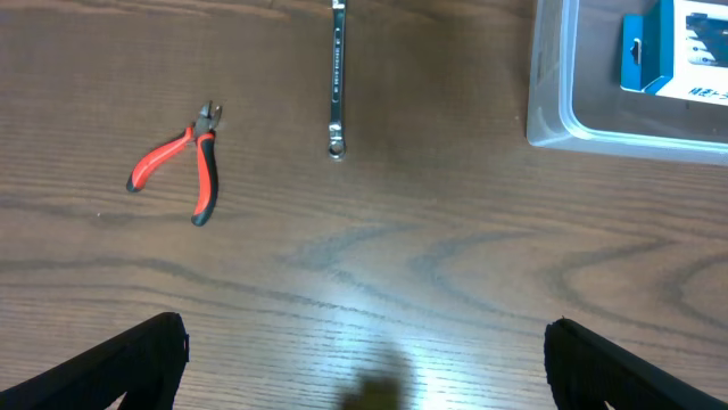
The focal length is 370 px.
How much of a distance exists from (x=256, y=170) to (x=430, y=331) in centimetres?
21.0

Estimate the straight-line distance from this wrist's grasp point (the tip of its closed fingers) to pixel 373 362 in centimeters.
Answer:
25.0

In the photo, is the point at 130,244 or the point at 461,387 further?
the point at 130,244

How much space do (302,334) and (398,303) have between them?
9.0 cm

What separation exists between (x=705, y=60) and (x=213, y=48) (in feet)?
1.30

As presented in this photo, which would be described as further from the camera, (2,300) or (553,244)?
(2,300)

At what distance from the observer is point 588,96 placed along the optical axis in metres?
0.32

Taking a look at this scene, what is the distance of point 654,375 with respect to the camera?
65mm

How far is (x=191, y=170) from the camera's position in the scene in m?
0.34

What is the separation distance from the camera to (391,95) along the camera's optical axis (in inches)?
12.86

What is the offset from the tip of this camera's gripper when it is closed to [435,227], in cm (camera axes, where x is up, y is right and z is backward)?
(1.5, 6.0, -22.7)

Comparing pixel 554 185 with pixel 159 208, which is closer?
pixel 554 185

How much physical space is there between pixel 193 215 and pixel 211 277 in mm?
57

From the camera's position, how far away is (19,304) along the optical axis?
13.53 inches

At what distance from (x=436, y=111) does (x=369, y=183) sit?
8.7 centimetres

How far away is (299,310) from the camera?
0.33 m

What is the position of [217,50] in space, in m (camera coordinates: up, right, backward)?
(0.143, -0.137, -0.337)

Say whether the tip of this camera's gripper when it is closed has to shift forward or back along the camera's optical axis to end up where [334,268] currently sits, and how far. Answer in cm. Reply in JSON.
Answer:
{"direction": "forward", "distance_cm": 23.1}

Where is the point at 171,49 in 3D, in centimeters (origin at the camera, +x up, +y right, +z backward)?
(14.5, -18.2, -34.0)

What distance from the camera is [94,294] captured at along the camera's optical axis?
34.0cm

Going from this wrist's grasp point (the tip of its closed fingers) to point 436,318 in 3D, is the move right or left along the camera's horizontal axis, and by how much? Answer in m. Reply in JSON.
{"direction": "right", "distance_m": 0.061}

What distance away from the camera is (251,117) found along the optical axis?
334 mm

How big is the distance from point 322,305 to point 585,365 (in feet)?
0.88

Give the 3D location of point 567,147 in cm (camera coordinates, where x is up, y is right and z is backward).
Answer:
(4.8, 16.6, -30.4)

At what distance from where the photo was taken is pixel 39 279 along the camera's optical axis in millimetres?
343
